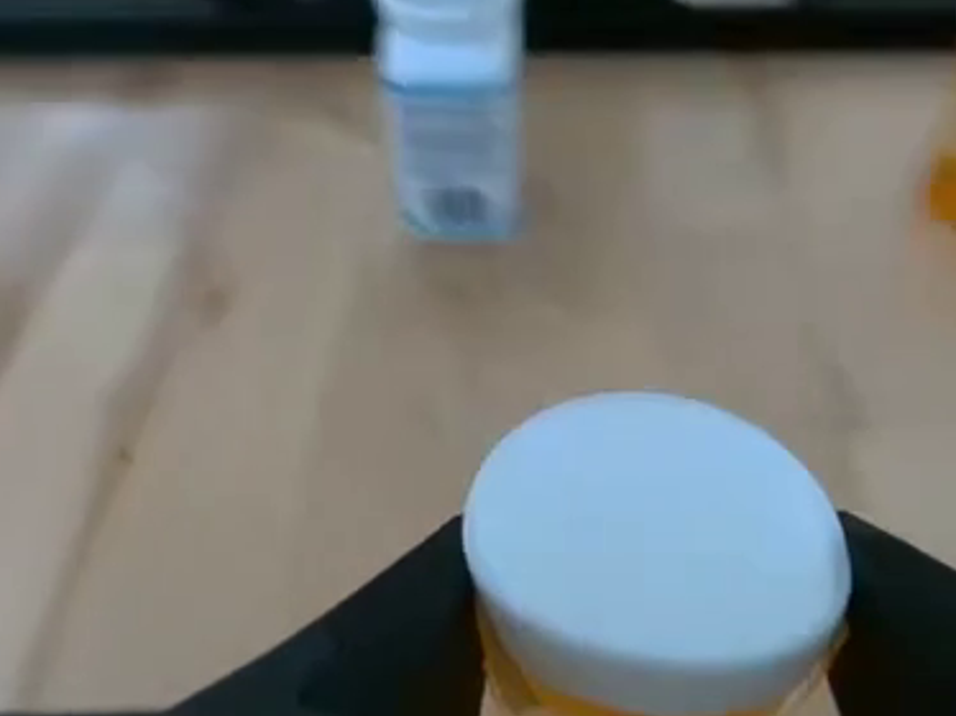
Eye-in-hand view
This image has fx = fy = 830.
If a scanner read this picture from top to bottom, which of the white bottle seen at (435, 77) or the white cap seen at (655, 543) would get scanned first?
the white bottle
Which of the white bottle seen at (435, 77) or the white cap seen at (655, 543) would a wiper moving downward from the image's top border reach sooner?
the white bottle
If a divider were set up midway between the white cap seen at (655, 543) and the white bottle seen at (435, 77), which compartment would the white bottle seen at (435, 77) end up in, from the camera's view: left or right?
left
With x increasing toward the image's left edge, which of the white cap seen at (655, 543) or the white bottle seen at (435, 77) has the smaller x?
the white cap
